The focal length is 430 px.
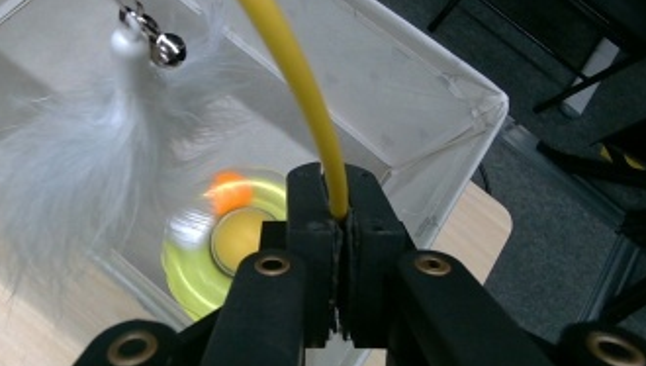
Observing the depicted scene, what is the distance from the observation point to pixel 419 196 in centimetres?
36.8

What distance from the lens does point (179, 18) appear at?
0.488m

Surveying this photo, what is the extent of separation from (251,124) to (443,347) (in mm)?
440

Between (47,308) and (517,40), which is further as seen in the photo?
(517,40)

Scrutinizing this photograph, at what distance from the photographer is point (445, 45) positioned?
4.461 feet

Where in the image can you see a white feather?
(73, 194)

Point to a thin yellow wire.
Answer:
[275, 38]

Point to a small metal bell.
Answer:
[167,53]

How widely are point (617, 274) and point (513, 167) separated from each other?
42.1cm

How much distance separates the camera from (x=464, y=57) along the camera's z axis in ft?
4.486

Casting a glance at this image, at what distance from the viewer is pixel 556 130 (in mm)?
1383

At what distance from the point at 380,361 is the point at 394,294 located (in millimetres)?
418

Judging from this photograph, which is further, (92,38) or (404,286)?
(92,38)

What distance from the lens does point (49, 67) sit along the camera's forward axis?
0.437 m

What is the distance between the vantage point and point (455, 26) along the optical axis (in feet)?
4.547

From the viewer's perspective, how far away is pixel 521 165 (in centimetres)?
130.8

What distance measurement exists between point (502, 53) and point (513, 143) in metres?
0.310

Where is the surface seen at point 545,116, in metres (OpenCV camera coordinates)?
(0.694, -0.210, 1.385)

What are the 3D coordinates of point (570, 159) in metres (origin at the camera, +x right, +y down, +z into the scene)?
(0.720, -0.070, 1.296)

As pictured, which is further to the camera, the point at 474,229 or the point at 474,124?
the point at 474,229
